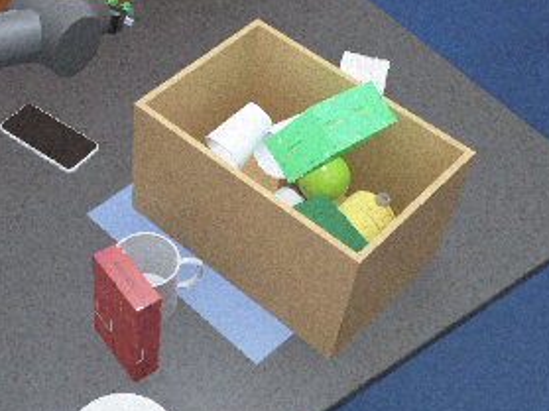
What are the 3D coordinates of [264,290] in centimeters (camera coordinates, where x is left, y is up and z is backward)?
(1.4, -11.7, -139.5)

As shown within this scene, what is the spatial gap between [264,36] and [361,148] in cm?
21.8

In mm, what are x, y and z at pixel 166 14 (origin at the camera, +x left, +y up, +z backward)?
(197, 348, -1818)

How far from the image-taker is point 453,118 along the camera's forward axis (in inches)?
67.88

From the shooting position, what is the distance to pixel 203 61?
4.654 ft

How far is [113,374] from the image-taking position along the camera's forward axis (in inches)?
52.25

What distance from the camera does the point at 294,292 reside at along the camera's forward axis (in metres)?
1.348

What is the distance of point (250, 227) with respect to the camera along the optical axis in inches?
52.34

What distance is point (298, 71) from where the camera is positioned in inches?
58.51

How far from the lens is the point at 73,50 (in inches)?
43.42

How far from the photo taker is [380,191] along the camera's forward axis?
4.976 feet

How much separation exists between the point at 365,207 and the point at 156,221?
0.306 meters
